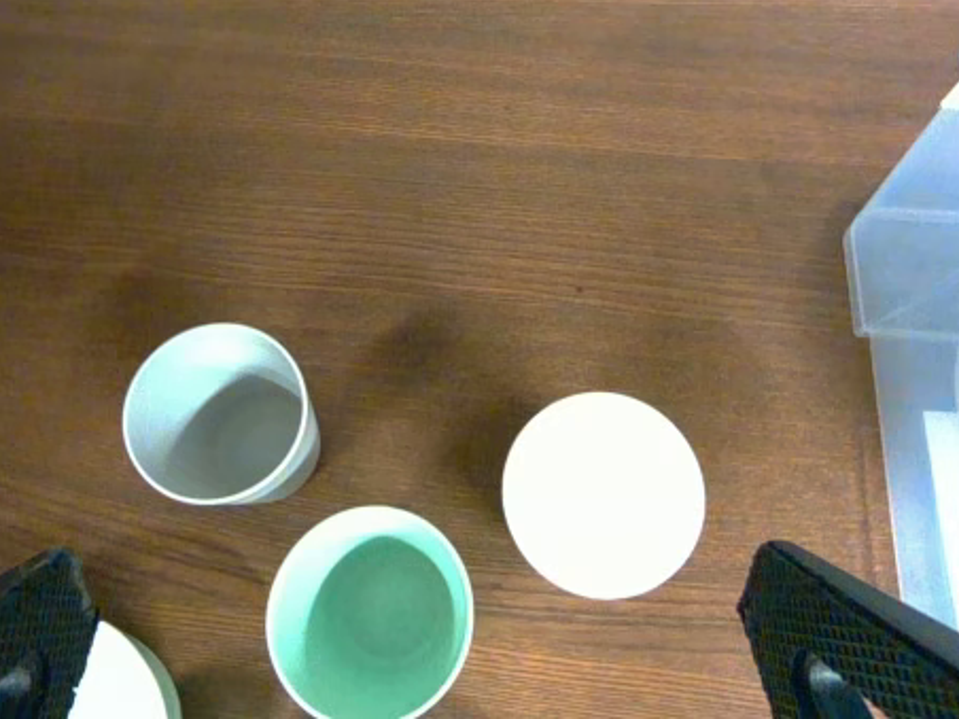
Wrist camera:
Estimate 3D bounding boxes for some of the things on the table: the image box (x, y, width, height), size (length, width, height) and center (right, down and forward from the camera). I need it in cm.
white cup: [123, 325, 197, 180]; [8.2, 7.3, 8.7]; [-10.9, 3.3, 32.0] cm

